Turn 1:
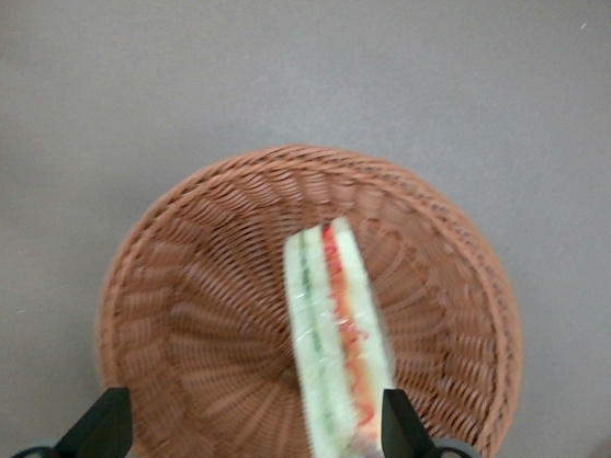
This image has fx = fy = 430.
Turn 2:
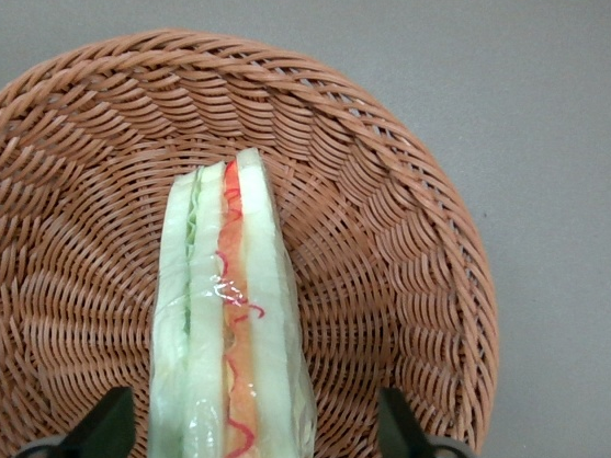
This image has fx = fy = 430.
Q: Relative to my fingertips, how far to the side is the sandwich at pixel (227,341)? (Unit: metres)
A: 0.010 m left
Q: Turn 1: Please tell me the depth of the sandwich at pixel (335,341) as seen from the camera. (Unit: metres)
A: 0.244 m
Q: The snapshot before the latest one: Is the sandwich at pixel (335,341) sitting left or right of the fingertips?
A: right
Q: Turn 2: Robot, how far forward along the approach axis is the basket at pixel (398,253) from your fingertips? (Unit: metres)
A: 0.061 m
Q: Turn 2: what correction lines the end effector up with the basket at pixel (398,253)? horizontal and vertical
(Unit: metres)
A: 0.067 m right, 0.045 m up
